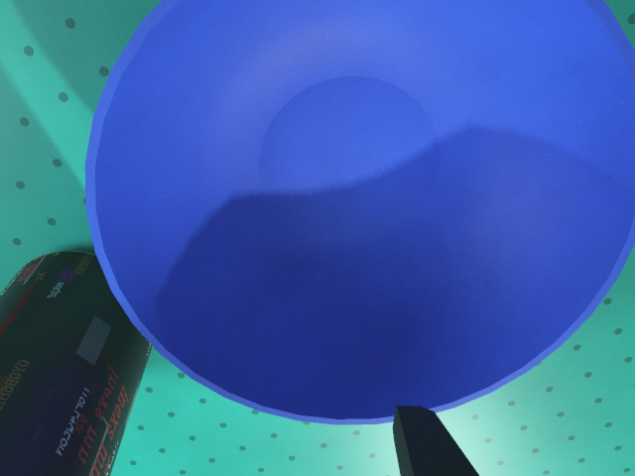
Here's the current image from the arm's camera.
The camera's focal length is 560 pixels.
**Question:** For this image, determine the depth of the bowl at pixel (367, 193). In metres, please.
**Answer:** 0.224 metres

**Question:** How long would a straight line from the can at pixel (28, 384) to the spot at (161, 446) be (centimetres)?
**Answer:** 14.3 centimetres

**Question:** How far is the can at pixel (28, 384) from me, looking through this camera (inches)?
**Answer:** 6.4 inches

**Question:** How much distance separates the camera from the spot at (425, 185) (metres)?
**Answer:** 0.224 metres

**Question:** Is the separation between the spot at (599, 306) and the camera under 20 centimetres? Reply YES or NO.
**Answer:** NO

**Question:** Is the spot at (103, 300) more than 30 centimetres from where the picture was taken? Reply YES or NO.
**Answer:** NO

